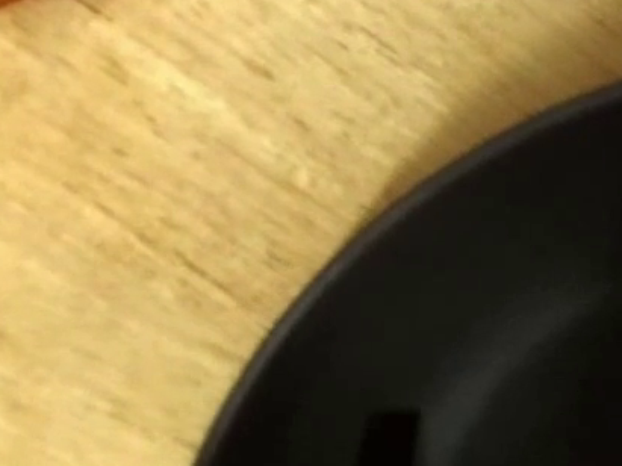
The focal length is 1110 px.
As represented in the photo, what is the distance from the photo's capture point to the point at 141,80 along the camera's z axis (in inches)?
7.87

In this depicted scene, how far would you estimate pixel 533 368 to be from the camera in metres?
0.193

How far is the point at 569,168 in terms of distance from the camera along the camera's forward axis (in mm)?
166

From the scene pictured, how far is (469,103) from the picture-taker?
19.5 centimetres

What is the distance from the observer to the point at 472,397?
193mm

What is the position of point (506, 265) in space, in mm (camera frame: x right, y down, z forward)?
(32, 5, 180)

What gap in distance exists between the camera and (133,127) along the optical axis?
20.1 centimetres

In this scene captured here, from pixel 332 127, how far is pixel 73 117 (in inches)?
1.69

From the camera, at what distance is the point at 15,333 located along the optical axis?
20.8 centimetres

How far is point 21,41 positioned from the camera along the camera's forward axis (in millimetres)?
201

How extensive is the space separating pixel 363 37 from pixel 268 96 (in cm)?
1.9

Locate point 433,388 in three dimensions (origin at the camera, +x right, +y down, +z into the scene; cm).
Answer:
(2.1, 2.6, 18.9)

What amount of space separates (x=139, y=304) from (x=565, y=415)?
7.8cm

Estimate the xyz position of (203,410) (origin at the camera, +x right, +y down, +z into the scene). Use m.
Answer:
(-0.019, 0.032, 0.207)

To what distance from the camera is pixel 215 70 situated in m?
0.198

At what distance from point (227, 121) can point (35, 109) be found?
0.031m
